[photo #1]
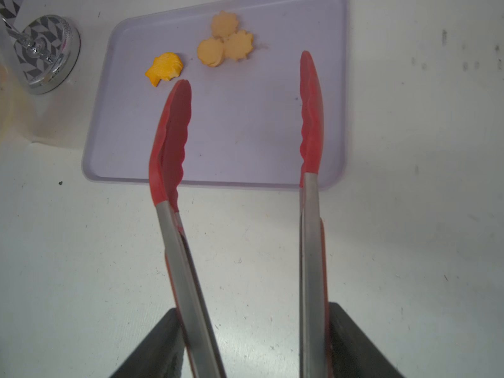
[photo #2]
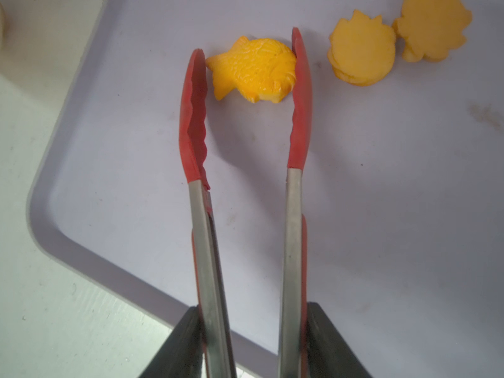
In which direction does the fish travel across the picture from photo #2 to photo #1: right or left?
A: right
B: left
B: left
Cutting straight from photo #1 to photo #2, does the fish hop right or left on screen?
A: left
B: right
B: right
